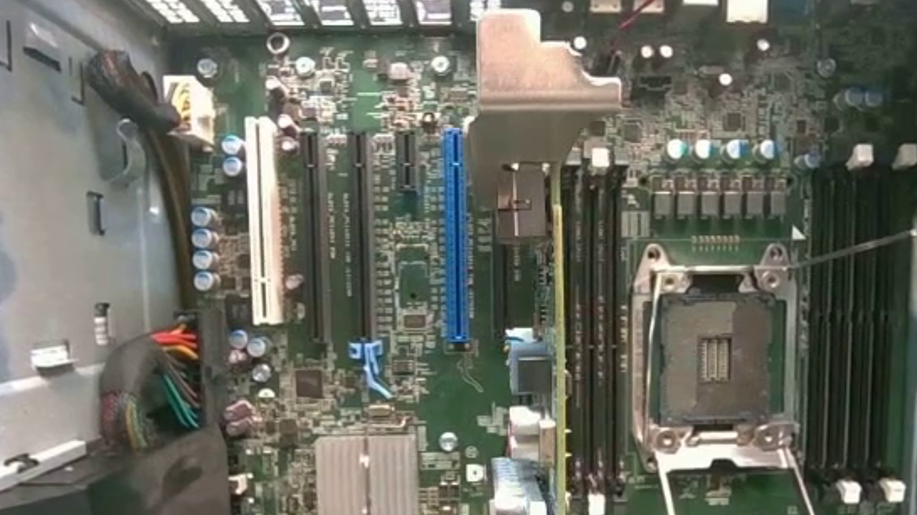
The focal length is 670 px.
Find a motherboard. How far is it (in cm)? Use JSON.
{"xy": [387, 322], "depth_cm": 29.5}
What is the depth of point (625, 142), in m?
0.291
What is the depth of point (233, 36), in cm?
28.1
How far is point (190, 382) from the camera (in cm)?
27.1
